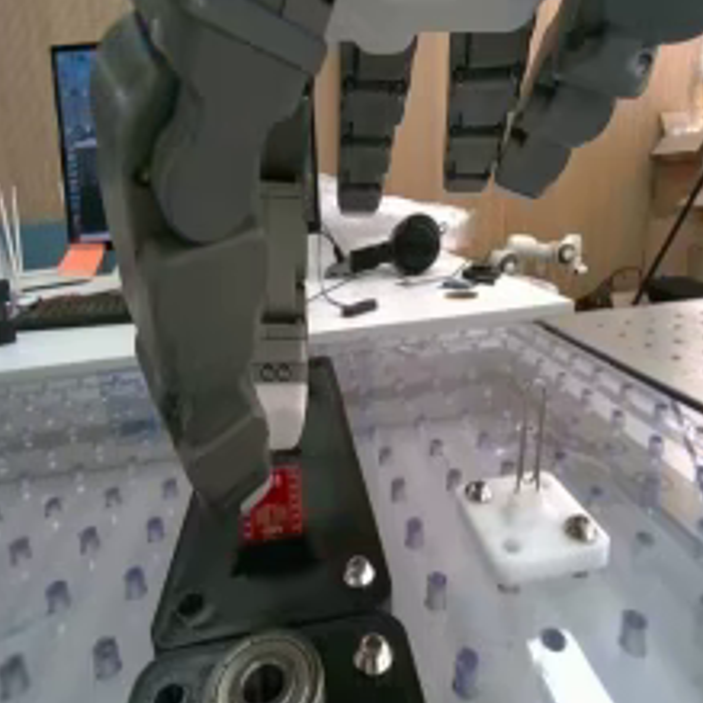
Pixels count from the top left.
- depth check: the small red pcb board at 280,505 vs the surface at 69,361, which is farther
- the surface at 69,361
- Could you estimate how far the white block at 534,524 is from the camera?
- about 15.0 cm
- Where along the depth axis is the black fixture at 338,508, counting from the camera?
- about 16.5 cm
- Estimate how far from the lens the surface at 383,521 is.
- about 17.2 cm
